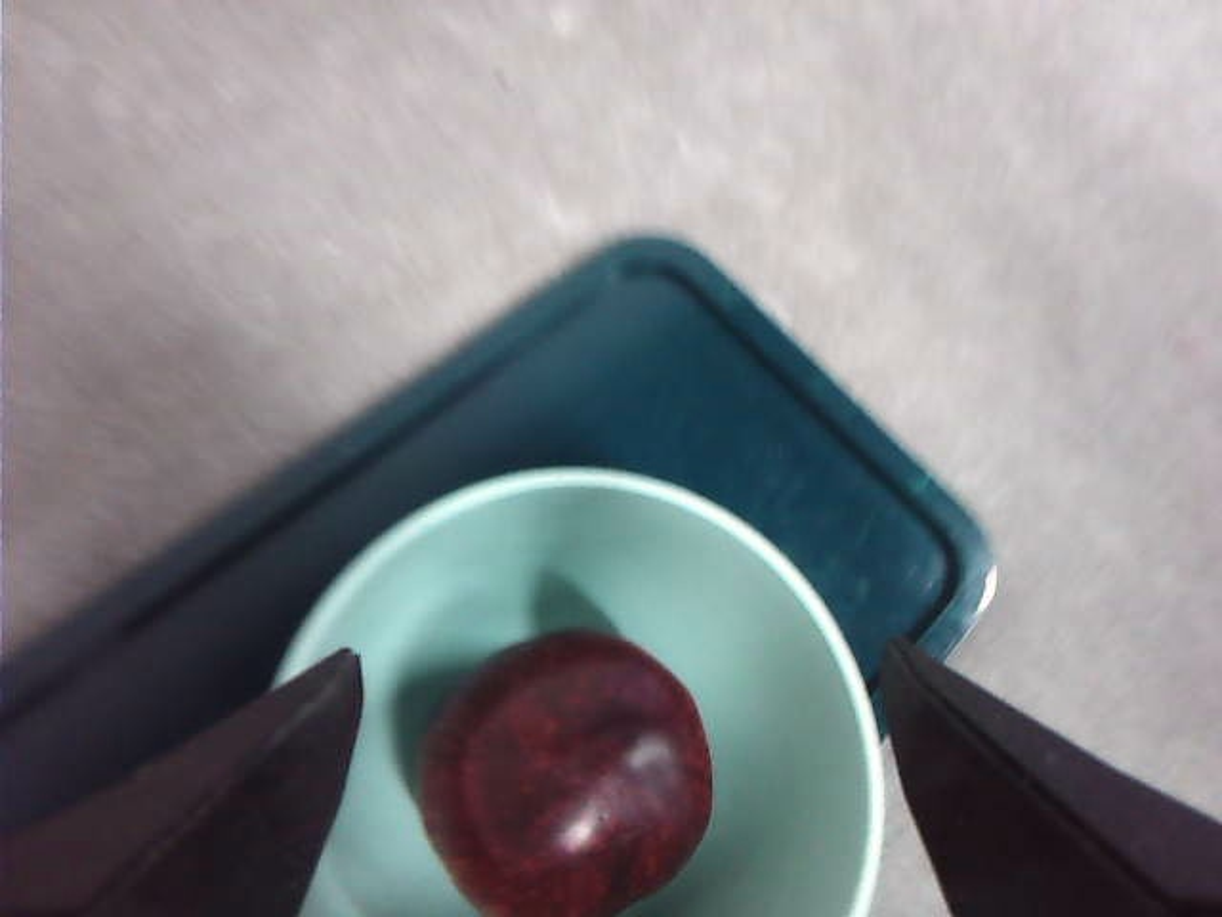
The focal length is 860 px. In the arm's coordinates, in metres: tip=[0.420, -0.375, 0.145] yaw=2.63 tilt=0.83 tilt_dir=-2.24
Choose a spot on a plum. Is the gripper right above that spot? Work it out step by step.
Plum: at (568, 774)
Where the gripper would land: (584, 731)
Gap right in the image ≈ -0.003 m
Gap up in the image ≈ -0.007 m
Image right, in the arm's axes = (cos(yaw), sin(yaw)) = (cos(2.63), sin(2.63)) = (-0.872, 0.490)
Image up, in the arm's axes = (-sin(yaw), cos(yaw)) = (-0.490, -0.872)
Move = gap right × image right + gap up × image up = -0.003 × (-0.872, 0.490) + (-0.007) × (-0.490, -0.872) = (0.006, 0.005) m
New position = tip + move = (0.420, -0.375) + (0.006, 0.005) = (0.426, -0.370) m
Length of the move = √(0.006² + 0.005²) = 0.008 m
Lined up (within 0.02 m)? 0.008 < 0.02, so yes
